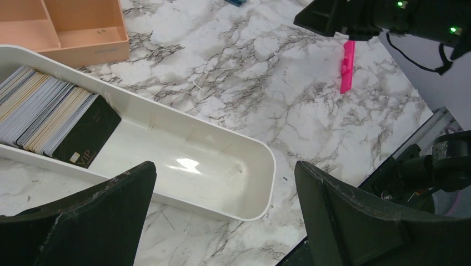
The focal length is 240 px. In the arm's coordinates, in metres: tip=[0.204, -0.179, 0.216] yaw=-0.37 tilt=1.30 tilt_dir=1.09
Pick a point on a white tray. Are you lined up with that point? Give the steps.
White tray: pixel (215, 164)
Where the gripper would land if it went straight down: (182, 200)
Error right in the picture ≈ 0.052 m
Error up in the picture ≈ 0.061 m
Picture right, in the arm's axes = (cos(yaw), sin(yaw)) = (cos(-0.37), sin(-0.37)) = (0.932, -0.362)
Picture up, in the arm's axes = (-sin(yaw), cos(yaw)) = (0.362, 0.932)
Move = error right × picture right + error up × picture up = 0.052 × (0.932, -0.362) + 0.061 × (0.362, 0.932) = (0.071, 0.038) m
Target = tip + move = (0.204, -0.179) + (0.071, 0.038) = (0.275, -0.141) m
Distance to move = √(0.071² + 0.038²) = 0.081 m
Lined up (within 0.02 m)? 0.081 ≥ 0.02, so no
